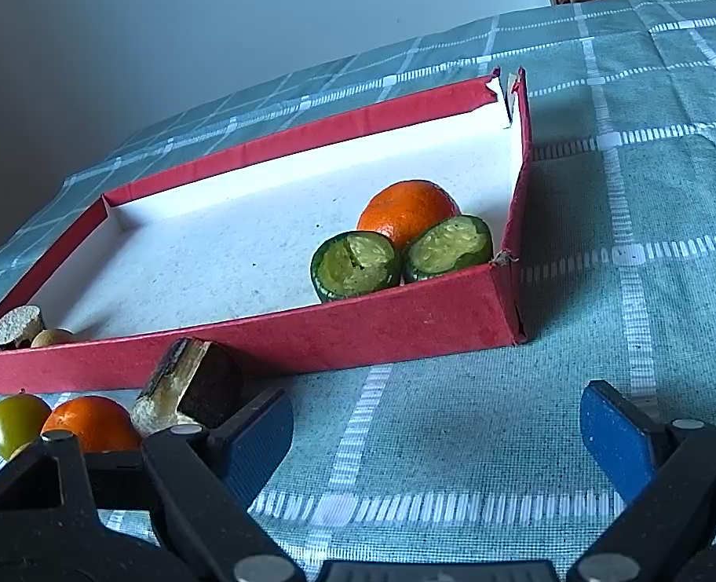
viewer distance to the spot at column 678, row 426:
9cm.
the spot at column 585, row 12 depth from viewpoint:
52cm.
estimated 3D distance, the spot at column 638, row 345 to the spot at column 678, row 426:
9cm.
